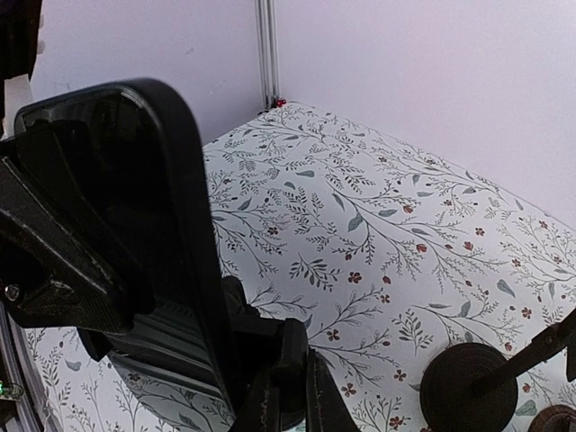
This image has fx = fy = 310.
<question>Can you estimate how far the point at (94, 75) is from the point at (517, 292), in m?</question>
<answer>Measured in 3D, the distance from the point at (517, 292) to the point at (94, 75) is 0.720 m.</answer>
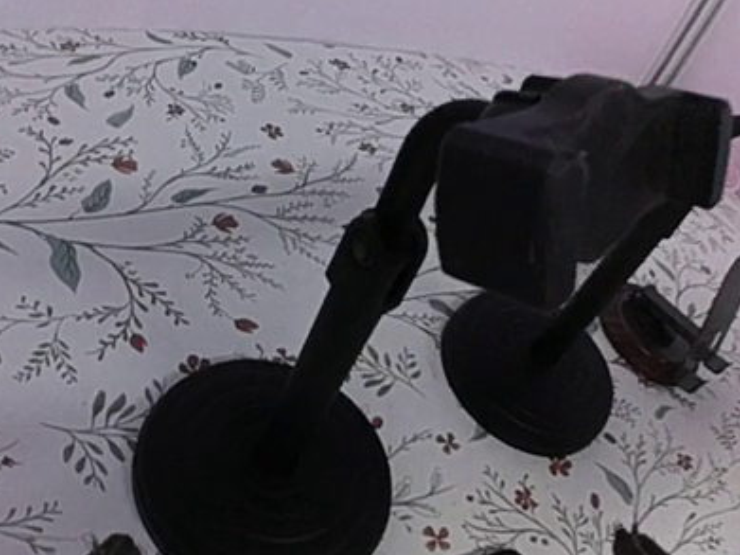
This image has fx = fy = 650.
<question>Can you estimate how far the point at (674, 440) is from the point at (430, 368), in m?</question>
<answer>Measured in 3D, the distance from the point at (430, 368) to the point at (674, 440) is 0.176 m.</answer>
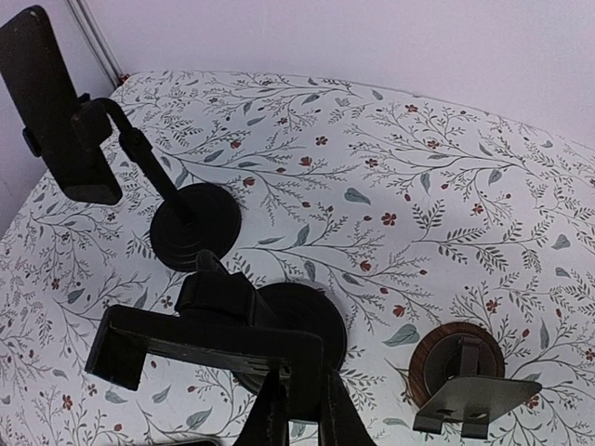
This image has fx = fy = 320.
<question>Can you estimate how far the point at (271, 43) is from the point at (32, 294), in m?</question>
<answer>Measured in 3D, the distance from the point at (32, 294) to the point at (271, 43) is 0.531 m.</answer>
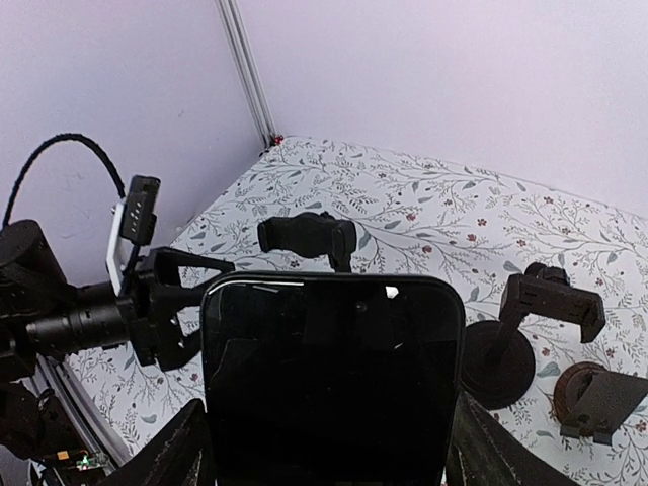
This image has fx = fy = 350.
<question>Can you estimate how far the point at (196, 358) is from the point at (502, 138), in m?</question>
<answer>Measured in 3D, the distance from the point at (502, 138) to the point at (196, 358) is 0.607 m.</answer>
